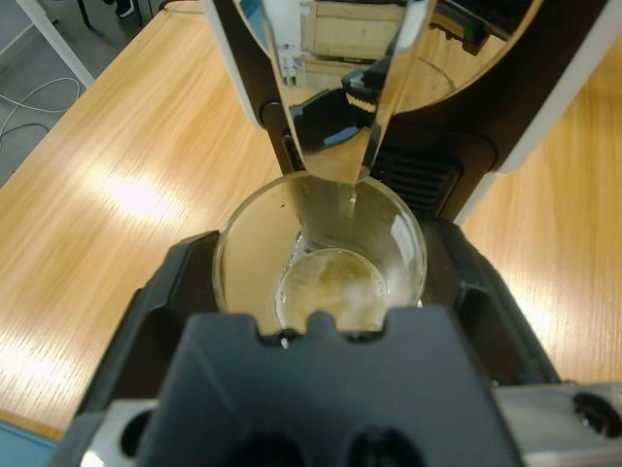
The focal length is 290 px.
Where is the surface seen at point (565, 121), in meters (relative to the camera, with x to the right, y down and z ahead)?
(0.211, -0.112, 0.242)

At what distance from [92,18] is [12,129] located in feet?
3.369

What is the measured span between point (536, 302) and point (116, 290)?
0.299 meters

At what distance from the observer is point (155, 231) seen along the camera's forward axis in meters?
0.239

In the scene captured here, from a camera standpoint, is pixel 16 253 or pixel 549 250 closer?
pixel 549 250

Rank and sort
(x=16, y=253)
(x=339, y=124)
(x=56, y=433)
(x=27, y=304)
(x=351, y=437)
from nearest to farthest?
(x=351, y=437) < (x=339, y=124) < (x=56, y=433) < (x=27, y=304) < (x=16, y=253)

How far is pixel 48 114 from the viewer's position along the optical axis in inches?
60.33

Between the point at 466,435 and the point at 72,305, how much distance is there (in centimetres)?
27.5

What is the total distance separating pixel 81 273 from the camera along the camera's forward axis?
229mm

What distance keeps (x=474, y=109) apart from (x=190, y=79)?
33.2 cm

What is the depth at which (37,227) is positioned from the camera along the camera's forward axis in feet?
0.830

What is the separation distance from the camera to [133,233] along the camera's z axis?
0.241 meters

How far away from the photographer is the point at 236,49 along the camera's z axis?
88 millimetres

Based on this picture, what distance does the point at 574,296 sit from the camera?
186 millimetres

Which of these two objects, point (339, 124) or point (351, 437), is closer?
point (351, 437)

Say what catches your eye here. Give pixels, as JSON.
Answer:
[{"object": "glass", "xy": [321, 268]}, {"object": "coffee", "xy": [330, 290]}]

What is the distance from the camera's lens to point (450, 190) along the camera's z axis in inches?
4.38

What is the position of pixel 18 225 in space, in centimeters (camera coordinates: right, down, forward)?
(-27.2, -2.5, 25.6)
